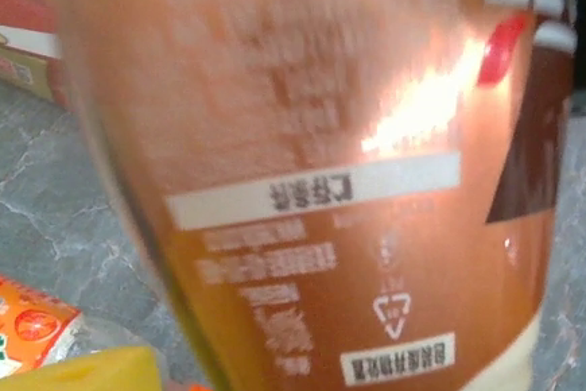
Prompt: To bring the orange-labelled bottle at (2, 343) and the gripper together by moving only the orange-labelled bottle at (2, 343), which way should it go in the camera view: right or left?
Response: right

Prompt: If this camera image were flipped horizontally once, which side of the brown-labelled plastic bottle at (337, 161) would the orange-labelled bottle at (2, 343) be on: left or right?
Response: right

